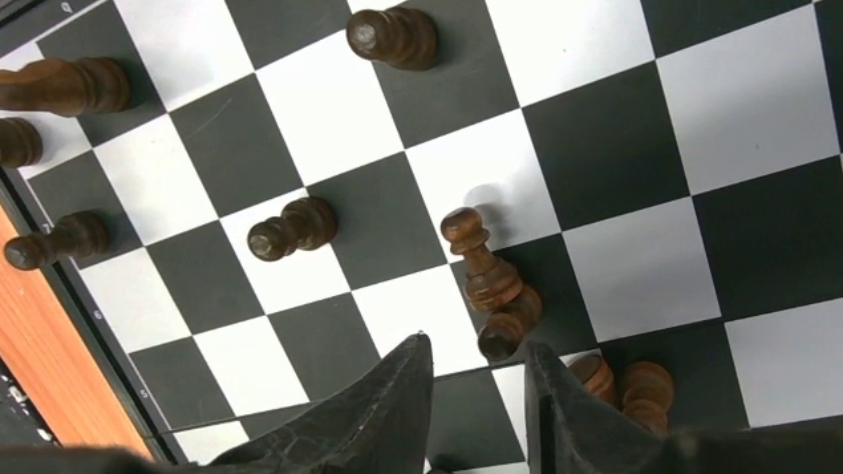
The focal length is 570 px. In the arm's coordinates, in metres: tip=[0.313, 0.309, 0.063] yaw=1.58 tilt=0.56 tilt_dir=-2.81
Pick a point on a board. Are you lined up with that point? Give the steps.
Board: at (749, 146)
Where the gripper would land: (479, 344)
Gap right in the picture ≈ 0.065 m
Gap up in the picture ≈ 0.051 m
Picture right, in the arm's axes = (cos(yaw), sin(yaw)) = (cos(1.58), sin(1.58)) = (-0.009, 1.000)
Picture up, in the arm's axes = (-sin(yaw), cos(yaw)) = (-1.000, -0.009)
Move = gap right · picture right + gap up · picture up = 0.065 · (-0.009, 1.000) + 0.051 · (-1.000, -0.009) = (-0.052, 0.065) m
New position = tip + move = (0.313, 0.309) + (-0.052, 0.065) = (0.261, 0.374) m
Length of the move = √((-0.052)² + 0.065²) = 0.083 m
Lined up (within 0.02 m)? 0.083 ≥ 0.02, so no
